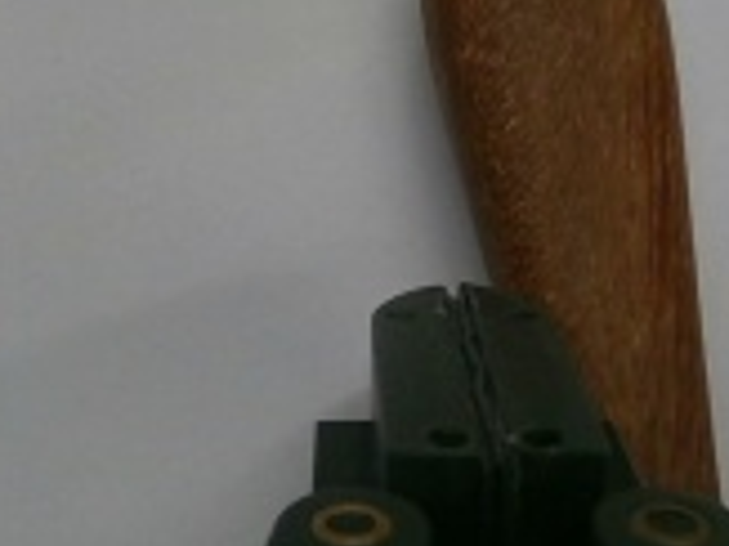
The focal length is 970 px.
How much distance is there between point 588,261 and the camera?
97mm

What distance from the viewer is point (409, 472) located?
7.6 centimetres

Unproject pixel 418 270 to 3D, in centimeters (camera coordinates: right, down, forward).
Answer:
(0.7, 0.0, 12.6)

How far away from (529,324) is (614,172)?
0.078ft

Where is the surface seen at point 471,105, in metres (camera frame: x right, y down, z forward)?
(0.013, -0.021, 0.121)

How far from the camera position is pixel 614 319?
0.313 ft

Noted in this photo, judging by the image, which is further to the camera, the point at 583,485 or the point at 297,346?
the point at 297,346

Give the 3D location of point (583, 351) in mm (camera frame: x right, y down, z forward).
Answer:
(21, 8, 95)

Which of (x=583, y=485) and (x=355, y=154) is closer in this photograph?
(x=583, y=485)

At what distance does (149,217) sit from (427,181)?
1.43 inches

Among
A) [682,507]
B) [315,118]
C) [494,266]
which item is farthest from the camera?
[315,118]

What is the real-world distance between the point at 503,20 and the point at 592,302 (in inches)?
1.73

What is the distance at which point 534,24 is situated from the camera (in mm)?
123

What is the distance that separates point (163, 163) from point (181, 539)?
0.048 metres

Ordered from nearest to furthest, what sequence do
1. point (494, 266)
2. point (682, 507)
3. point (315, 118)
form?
point (682, 507)
point (494, 266)
point (315, 118)

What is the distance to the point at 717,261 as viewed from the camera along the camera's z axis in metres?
0.130

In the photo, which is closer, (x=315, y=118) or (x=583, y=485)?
(x=583, y=485)

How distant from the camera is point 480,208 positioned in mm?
118

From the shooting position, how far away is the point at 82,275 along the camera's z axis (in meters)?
0.121

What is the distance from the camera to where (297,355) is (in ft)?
0.396

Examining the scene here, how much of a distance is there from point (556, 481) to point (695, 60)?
0.084 metres

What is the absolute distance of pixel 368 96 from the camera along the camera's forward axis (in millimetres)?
132
